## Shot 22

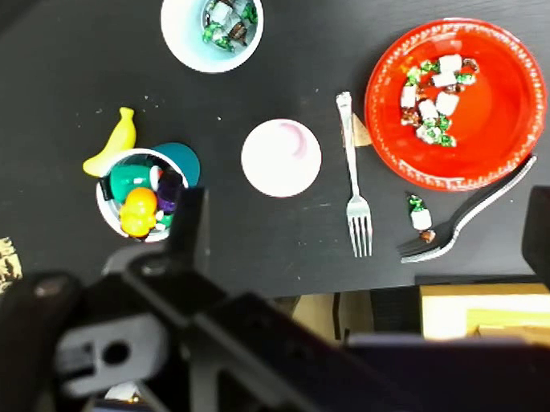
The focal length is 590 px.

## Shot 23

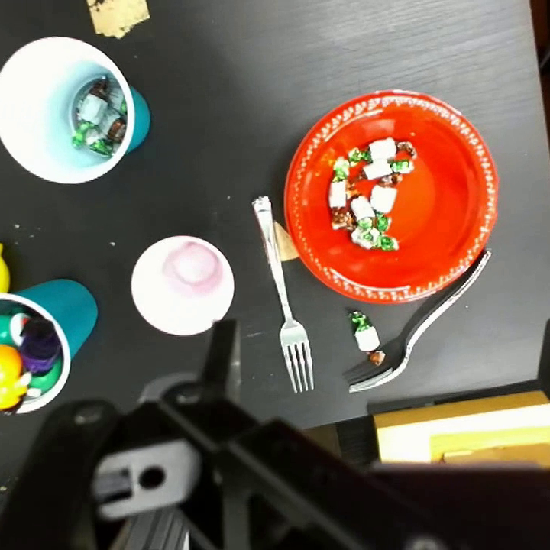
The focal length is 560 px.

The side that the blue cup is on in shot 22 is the left.
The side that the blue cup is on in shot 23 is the left.
